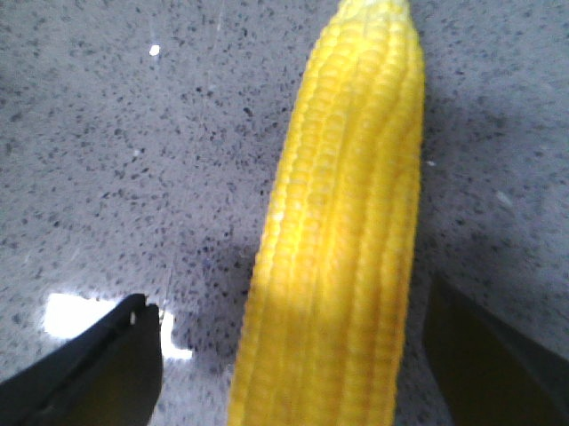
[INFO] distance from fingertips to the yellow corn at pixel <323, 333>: 0.01 metres
